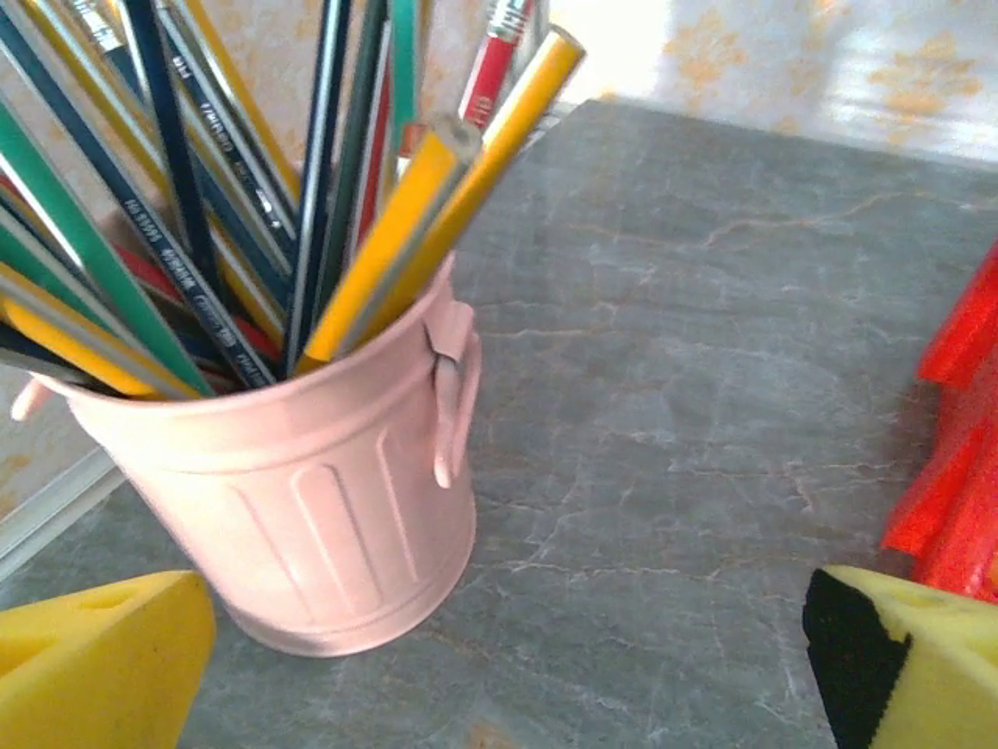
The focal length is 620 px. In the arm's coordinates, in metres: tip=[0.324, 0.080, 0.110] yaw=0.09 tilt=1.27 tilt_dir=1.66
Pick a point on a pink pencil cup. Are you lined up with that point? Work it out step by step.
Pink pencil cup: at (314, 492)
Where the gripper would land, going straight down: below the image
Offset right in the image ≈ -0.039 m
Offset up in the image ≈ 0.034 m
Image right, in the arm's axes = (cos(yaw), sin(yaw)) = (cos(0.09), sin(0.09)) = (0.996, 0.090)
Image up, in the arm's axes = (-sin(yaw), cos(yaw)) = (-0.090, 0.996)
Move = offset right * image right + offset up * image up = -0.039 * (0.996, 0.090) + 0.034 * (-0.090, 0.996) = (-0.042, 0.030) m
Target = tip + move = (0.324, 0.080) + (-0.042, 0.030) = (0.282, 0.110) m
Length of the move = sqrt((-0.042)^2 + 0.030^2) = 0.052 m
Lined up (within 0.02 m)? 0.052 >= 0.02, so no
